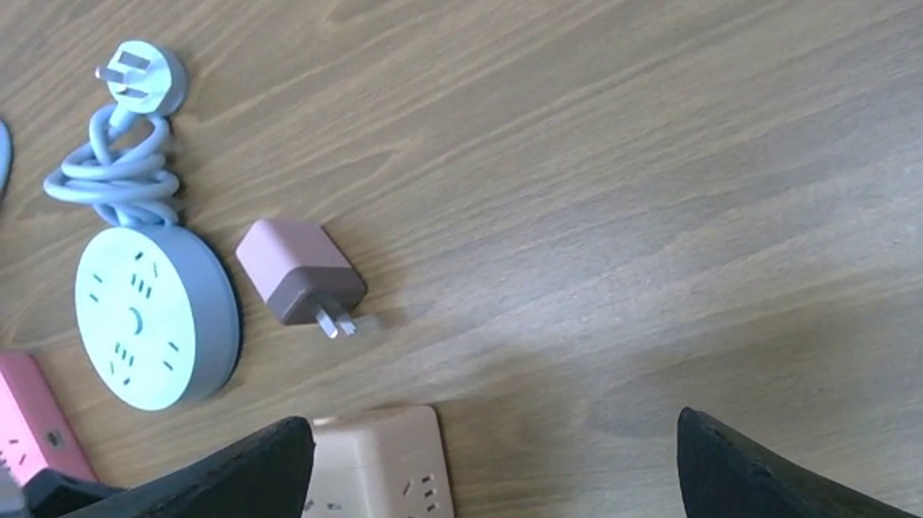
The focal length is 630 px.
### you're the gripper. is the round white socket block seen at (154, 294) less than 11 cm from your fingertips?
No.

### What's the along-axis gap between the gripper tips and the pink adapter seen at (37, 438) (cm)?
13.3 cm.

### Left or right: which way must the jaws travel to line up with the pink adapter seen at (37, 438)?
Left.

